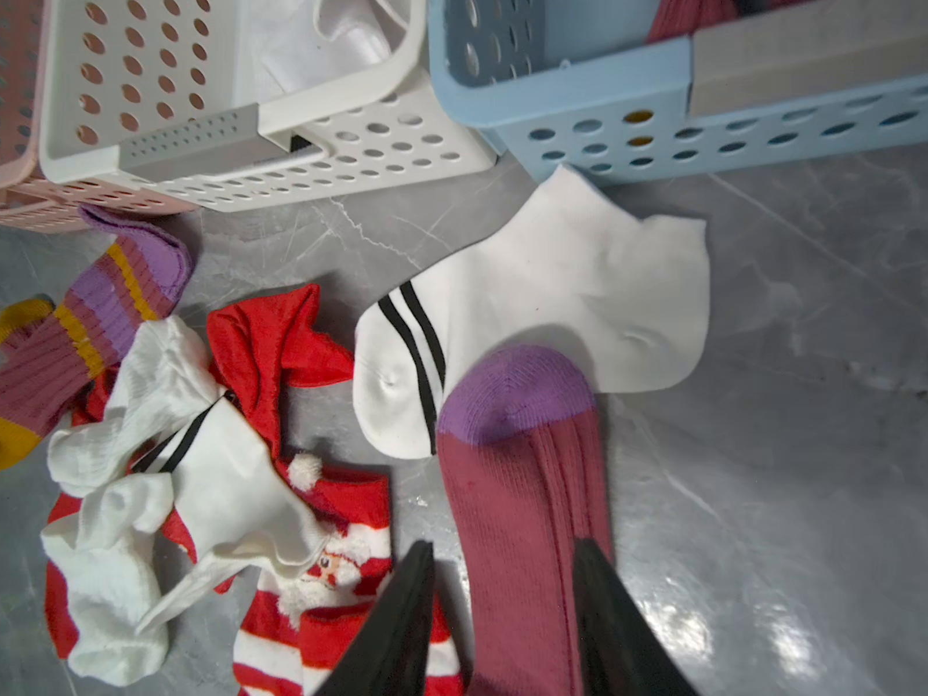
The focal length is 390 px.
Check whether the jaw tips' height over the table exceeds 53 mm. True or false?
True
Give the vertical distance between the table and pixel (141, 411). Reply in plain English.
It's 35 mm up.
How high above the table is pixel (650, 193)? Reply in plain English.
Its height is 0 mm.
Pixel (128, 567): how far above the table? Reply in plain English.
It's 28 mm up.
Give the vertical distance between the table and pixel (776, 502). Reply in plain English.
It's 0 mm up.
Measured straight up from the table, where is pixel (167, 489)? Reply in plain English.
Its height is 20 mm.
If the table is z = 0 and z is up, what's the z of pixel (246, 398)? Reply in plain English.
It's 16 mm up.
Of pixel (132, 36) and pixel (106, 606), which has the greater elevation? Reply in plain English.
It's pixel (132, 36).
